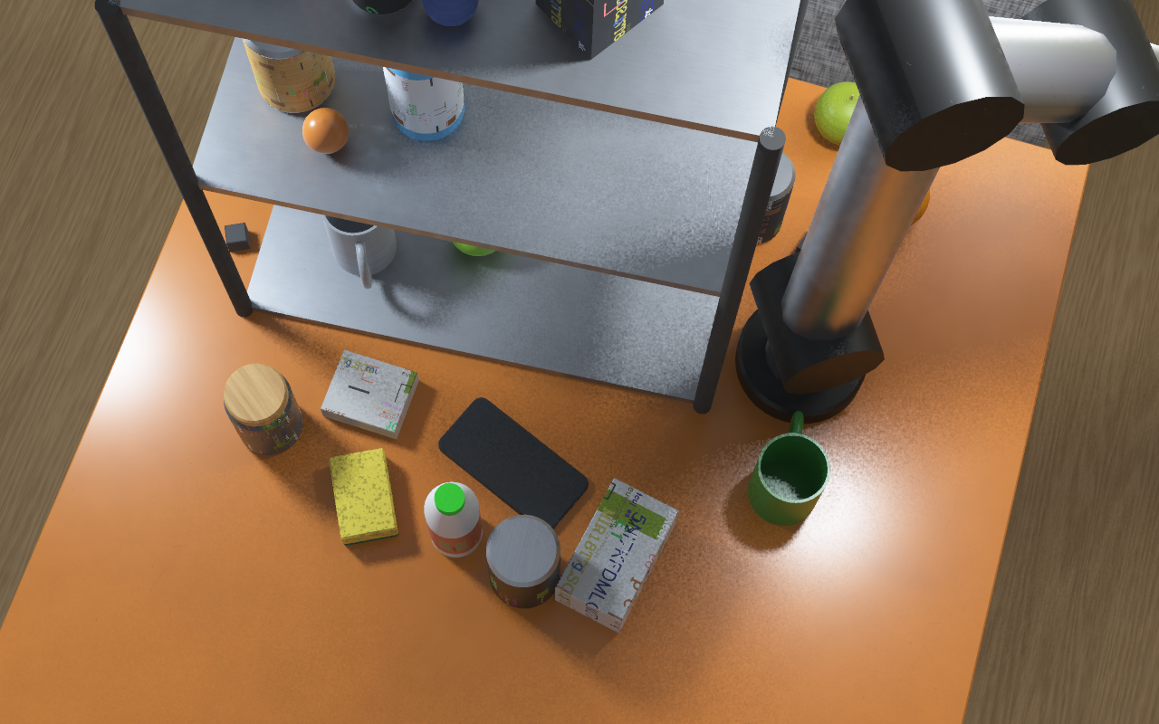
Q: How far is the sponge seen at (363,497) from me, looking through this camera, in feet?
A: 5.9 ft.
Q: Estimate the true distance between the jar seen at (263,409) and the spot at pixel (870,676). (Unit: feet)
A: 2.2 ft.
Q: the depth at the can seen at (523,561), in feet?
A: 5.6 ft.
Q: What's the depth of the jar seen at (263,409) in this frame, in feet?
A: 5.8 ft.
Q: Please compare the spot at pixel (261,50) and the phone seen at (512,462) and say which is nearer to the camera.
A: The spot at pixel (261,50).
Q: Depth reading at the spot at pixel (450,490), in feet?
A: 5.6 ft.
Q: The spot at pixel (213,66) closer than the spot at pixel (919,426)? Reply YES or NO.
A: NO.
